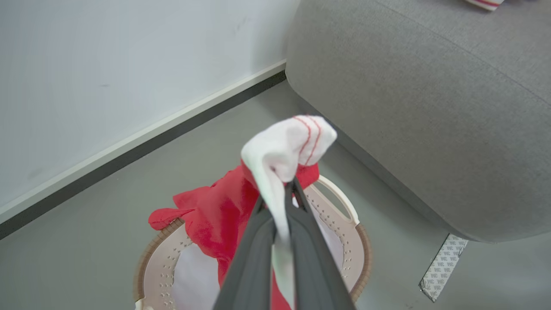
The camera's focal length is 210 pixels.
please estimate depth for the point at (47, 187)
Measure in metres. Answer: About 0.40 metres.
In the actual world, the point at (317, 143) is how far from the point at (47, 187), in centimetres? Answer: About 57 centimetres.
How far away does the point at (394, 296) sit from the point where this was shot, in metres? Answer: About 0.41 metres.
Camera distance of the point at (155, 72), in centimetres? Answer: Close to 41 centimetres.
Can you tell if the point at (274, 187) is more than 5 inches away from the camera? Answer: no
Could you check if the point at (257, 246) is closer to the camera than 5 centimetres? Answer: no
